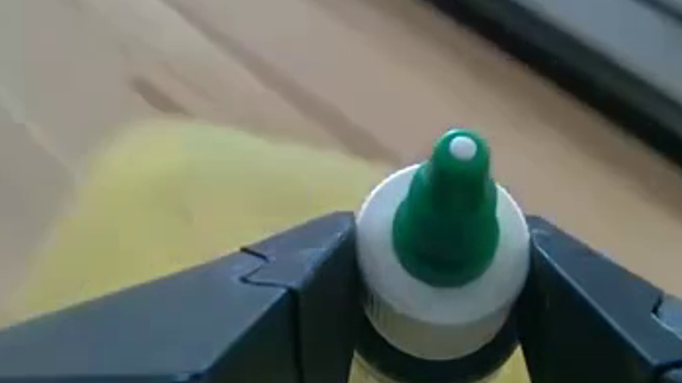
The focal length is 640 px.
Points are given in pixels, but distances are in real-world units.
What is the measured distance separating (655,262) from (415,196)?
203 millimetres

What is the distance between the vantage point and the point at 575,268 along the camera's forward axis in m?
0.081

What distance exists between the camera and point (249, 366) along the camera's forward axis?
5.5 cm

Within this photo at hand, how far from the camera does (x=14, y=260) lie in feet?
0.788

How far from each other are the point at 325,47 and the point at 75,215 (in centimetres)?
13.5

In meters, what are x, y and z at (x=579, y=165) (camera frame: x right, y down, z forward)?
(0.106, -0.012, 0.275)

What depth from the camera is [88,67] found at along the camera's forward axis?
29.2 cm

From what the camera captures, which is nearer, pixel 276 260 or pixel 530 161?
pixel 276 260

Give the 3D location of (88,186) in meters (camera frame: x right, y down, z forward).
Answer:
(-0.099, -0.003, 0.256)

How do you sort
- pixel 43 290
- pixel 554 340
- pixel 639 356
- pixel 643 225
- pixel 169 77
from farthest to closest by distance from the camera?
pixel 169 77 → pixel 643 225 → pixel 43 290 → pixel 554 340 → pixel 639 356

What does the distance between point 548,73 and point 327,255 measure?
0.248 meters

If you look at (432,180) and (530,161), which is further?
(530,161)

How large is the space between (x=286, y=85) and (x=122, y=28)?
87 millimetres

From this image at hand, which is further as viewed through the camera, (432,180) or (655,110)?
(655,110)

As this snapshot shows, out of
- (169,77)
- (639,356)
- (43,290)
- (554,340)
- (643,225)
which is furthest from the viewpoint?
(169,77)

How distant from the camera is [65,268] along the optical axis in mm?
237

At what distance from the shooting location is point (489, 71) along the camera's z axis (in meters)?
0.303

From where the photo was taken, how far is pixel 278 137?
0.901ft

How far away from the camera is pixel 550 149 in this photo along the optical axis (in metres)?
0.279

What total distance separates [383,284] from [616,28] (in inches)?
66.11

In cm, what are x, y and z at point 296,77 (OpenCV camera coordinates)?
(-2.1, -5.4, 29.4)

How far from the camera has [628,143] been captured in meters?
0.283

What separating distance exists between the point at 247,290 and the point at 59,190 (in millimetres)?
213
